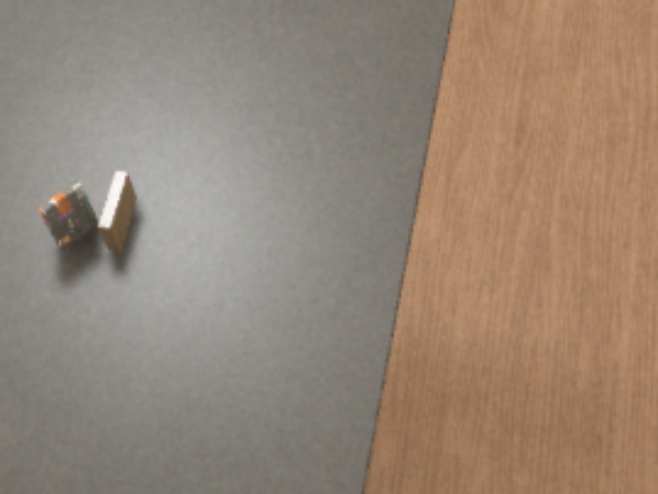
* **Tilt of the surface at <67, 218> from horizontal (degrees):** 90
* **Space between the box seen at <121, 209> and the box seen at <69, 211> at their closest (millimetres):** 16
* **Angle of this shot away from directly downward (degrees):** 31
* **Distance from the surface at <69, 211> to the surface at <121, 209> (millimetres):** 43
